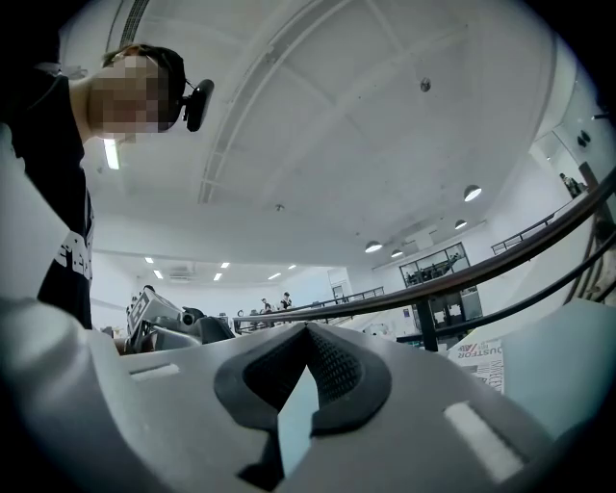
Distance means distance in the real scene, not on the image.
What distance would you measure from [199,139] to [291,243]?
10.632 feet

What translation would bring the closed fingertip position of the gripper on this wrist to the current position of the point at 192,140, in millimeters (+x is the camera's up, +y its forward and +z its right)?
(1839, 1535, -1847)

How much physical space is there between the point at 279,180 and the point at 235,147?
1182 millimetres

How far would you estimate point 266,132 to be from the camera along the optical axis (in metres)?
2.036

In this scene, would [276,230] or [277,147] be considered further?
[276,230]

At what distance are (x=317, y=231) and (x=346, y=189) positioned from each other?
168.2cm

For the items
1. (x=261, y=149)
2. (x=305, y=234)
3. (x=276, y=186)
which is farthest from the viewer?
(x=305, y=234)

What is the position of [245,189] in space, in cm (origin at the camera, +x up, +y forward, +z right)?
(142.1, 307.6, -143.2)

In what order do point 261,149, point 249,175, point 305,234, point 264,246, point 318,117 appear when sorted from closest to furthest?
point 318,117 → point 261,149 → point 249,175 → point 264,246 → point 305,234

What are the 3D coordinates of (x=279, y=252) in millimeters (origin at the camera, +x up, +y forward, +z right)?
(-63, 3987, -782)

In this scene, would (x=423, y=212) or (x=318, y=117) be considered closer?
(x=318, y=117)

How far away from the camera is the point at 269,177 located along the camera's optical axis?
2.956 m

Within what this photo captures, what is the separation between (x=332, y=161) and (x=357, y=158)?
58.2 centimetres

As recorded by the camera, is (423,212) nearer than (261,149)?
No

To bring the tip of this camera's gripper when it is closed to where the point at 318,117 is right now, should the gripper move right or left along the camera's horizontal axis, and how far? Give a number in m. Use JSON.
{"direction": "right", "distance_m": 0.181}

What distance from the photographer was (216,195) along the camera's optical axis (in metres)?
2.916

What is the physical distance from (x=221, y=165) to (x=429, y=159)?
4.844m

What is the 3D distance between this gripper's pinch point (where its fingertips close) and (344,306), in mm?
821

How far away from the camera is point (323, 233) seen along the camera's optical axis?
498.9 cm

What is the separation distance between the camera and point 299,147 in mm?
2448

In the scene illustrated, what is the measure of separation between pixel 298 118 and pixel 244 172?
149.3 centimetres

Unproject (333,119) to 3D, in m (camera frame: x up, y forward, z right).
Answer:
(2.277, 2.013, 0.447)

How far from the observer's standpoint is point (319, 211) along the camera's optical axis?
14.318 ft

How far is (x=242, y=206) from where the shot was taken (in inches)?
134.38

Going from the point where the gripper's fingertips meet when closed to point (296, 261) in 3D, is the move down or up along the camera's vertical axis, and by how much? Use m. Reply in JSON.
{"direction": "down", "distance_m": 0.275}

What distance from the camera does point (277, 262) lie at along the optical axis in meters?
3.939

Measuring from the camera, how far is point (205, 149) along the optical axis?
1.850m
